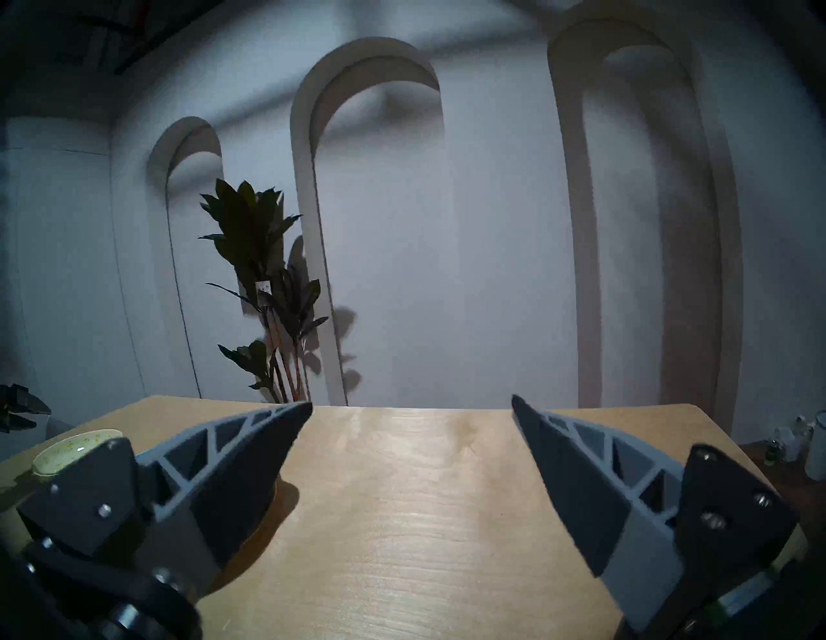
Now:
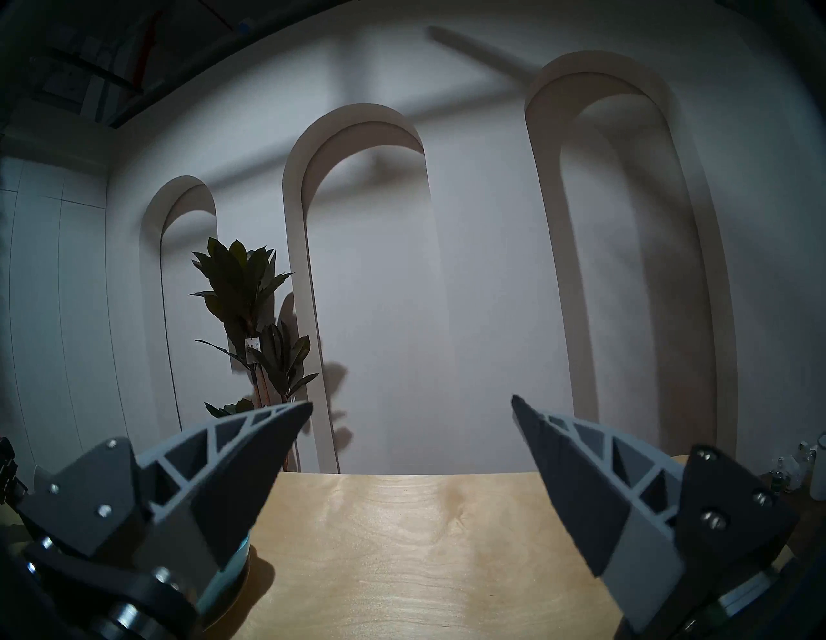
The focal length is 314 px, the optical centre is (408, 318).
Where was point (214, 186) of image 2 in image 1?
[220, 126]
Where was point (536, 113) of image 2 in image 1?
[558, 54]
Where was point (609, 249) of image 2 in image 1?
[627, 201]
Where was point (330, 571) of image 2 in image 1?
[351, 491]
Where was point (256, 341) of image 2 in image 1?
[266, 284]
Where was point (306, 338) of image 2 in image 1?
[316, 282]
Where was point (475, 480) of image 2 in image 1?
[484, 414]
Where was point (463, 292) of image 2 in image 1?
[475, 238]
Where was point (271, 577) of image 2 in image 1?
[295, 498]
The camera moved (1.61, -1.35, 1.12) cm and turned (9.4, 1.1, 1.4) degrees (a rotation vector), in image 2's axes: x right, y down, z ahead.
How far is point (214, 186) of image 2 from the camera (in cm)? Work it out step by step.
Same point in image 1: (220, 126)
Lens distortion: too large to triangulate
Depth by eye ~ 178.2 cm
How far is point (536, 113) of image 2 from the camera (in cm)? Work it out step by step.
Same point in image 1: (558, 54)
Lens distortion: too large to triangulate
Depth by eye ~ 152.7 cm
